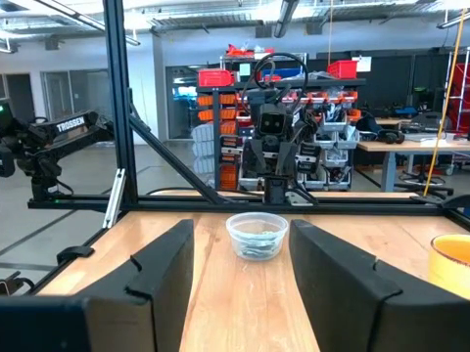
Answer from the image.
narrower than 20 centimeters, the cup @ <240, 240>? yes
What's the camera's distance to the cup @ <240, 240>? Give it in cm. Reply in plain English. About 50.0 centimeters.
